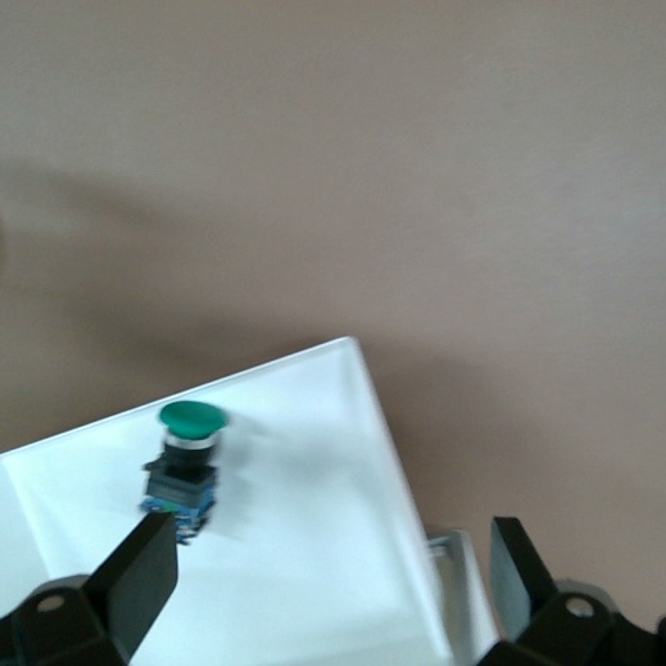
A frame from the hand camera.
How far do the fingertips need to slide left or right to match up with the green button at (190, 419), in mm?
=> From here, 95 millimetres left.
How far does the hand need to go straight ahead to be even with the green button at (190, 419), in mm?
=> The green button at (190, 419) is 150 millimetres ahead.
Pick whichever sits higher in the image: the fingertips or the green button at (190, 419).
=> The green button at (190, 419) is higher in the image.
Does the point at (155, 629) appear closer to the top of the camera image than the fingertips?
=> No.
